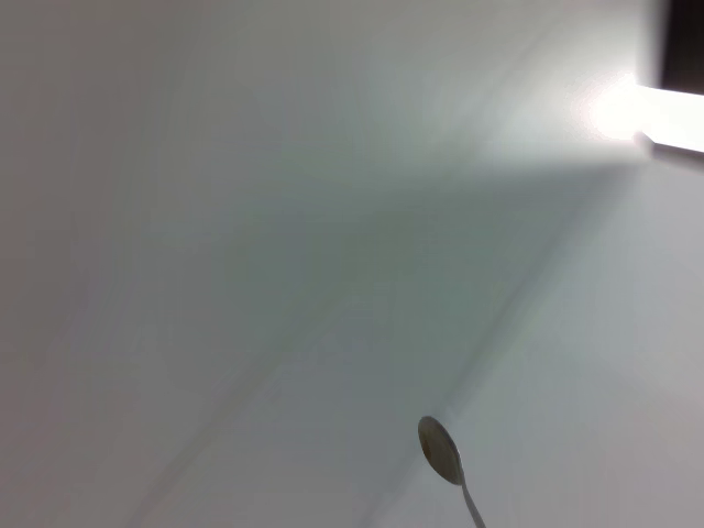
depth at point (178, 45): 43cm.
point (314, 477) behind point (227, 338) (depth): 13cm.
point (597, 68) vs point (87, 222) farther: Point (597, 68).
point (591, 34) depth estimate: 83cm.
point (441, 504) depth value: 84cm.
